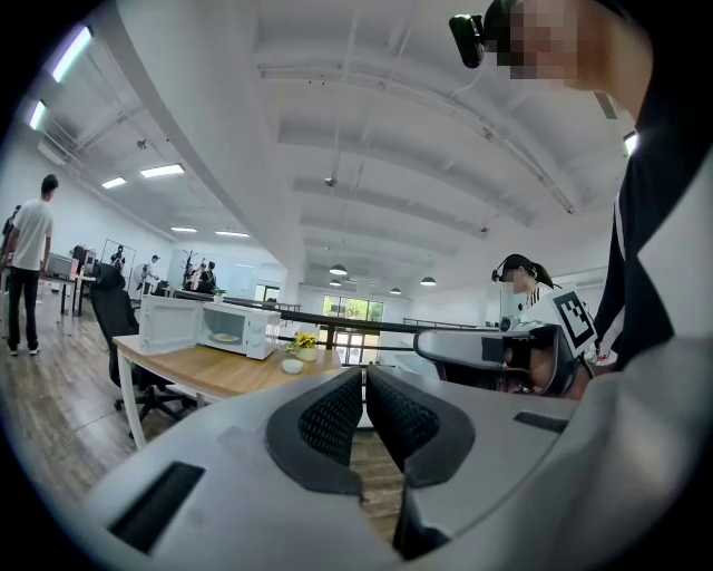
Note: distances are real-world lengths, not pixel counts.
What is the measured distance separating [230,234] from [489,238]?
7.904 m

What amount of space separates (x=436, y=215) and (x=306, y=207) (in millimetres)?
3396

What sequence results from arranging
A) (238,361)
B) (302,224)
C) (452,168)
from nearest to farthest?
1. (238,361)
2. (452,168)
3. (302,224)

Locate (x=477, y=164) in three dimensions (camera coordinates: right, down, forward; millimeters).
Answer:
(2045, -2092, 2180)

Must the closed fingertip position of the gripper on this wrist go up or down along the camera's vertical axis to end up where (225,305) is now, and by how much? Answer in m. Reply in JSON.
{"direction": "down", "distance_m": 0.060}

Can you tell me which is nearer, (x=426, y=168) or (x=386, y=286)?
(x=426, y=168)

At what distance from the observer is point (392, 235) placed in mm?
4901

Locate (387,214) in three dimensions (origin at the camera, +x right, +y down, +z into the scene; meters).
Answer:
(0.727, -1.827, 4.127)

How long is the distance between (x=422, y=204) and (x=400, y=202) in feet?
1.765

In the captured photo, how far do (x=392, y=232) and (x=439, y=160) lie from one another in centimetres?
259.1

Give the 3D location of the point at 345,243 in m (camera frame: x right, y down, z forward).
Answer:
(-0.443, -1.418, 5.611)

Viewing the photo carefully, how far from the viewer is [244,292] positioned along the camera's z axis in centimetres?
473.0

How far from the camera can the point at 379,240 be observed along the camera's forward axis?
5177mm

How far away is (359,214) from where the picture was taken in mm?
4254

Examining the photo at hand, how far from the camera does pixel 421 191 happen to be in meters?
3.228

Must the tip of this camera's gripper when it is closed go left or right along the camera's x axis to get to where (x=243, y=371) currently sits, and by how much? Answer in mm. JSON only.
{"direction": "left", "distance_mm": 505}

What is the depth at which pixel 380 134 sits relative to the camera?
2.034 metres

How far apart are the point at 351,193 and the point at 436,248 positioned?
126.00 inches

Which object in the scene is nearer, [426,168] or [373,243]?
[426,168]

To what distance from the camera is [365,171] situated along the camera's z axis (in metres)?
2.916

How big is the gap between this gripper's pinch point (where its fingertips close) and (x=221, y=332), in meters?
1.068

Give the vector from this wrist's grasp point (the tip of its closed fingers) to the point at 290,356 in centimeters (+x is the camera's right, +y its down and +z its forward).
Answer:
(-42.4, 37.7, 82.4)

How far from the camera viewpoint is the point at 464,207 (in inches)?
134.34

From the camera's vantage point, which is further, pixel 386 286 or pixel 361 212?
pixel 386 286

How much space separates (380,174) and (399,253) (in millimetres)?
3189

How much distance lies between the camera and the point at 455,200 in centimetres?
324.3

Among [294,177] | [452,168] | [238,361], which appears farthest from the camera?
[294,177]
